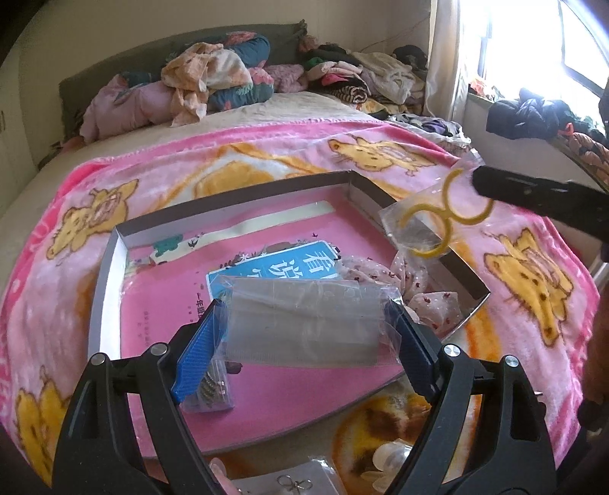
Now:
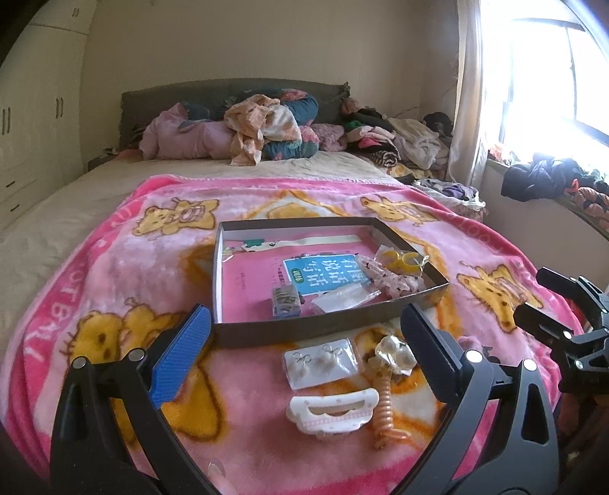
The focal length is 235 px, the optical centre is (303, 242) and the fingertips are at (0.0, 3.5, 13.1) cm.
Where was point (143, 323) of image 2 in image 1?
[55, 413]
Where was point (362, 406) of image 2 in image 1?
out of view
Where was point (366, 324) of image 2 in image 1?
[356, 402]
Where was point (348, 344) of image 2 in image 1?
[321, 469]
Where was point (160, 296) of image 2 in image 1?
[62, 366]
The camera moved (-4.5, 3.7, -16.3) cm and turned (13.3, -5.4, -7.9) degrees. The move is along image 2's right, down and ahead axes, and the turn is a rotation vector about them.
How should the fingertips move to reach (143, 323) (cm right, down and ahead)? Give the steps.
In image 1: (55, 413)
Lens distortion: too large to triangulate
Estimated depth: about 21.5 cm
Right of the camera: about -18.8 cm
Down from the camera: about 9.5 cm
Offset = (right, down, depth) - fingertips = (-18.8, 9.5, 21.5) - (0.0, 3.5, 13.1) = (-18.8, 6.0, 8.4) cm
Would the fingertips close on that exact spot? no
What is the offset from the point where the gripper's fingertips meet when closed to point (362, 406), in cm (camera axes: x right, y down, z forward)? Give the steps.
In image 1: out of view, so can't triangulate
Estimated depth: about 15.4 cm
Right of the camera: about 4.8 cm
Down from the camera: about 13.5 cm
Offset = (right, down, depth) - fingertips = (4.8, 13.5, 15.4) - (0.0, 3.5, 13.1) = (4.8, 10.0, 2.3) cm
Would the fingertips close on that exact spot? no
